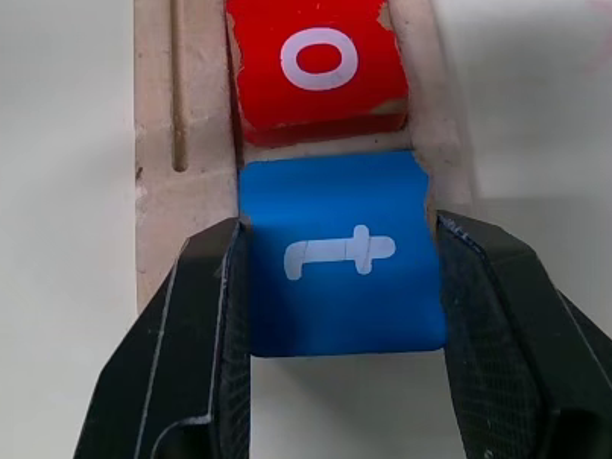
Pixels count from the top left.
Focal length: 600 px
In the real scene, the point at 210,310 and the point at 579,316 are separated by 0.04 m, point to point.
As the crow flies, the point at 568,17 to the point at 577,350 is 0.09 m.
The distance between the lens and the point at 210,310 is 0.07 m.
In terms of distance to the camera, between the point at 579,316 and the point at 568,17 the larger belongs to the point at 568,17.
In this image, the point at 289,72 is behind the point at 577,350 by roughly 0.04 m.
